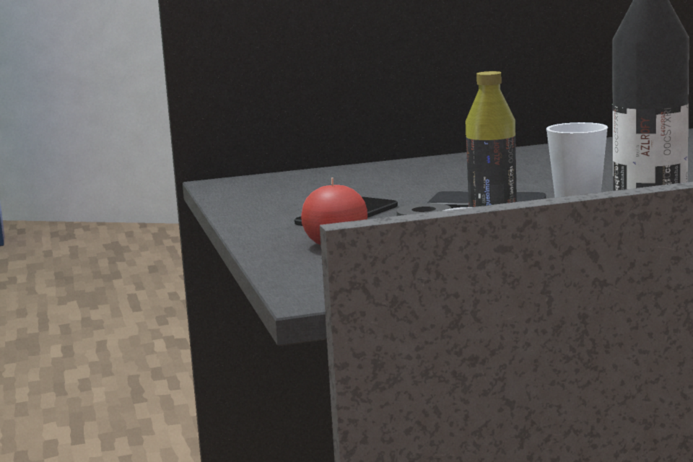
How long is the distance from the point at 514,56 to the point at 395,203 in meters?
0.488

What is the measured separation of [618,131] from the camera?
146.7cm

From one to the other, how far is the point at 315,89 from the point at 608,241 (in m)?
1.059

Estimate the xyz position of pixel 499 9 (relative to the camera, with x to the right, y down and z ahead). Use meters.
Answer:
(0.252, -0.366, 2.031)

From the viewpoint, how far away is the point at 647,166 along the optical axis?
1.449 metres

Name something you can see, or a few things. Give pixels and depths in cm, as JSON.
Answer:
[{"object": "cup", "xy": [577, 157], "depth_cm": 154.9}]

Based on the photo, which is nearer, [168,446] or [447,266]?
[447,266]

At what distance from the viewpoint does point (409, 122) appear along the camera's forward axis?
80.14 inches

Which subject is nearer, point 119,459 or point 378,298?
point 378,298

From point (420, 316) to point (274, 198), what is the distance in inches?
34.35

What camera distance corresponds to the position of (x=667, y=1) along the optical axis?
1431mm

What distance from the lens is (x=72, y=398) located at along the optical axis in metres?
3.084

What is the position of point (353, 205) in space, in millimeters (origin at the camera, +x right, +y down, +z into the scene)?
(8, -31, 1479)

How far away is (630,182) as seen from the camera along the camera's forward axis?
1.464 m

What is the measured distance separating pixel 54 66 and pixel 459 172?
3285mm

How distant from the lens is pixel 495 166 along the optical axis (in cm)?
152.3

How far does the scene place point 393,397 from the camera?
0.967 meters

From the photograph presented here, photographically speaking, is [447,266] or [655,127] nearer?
[447,266]
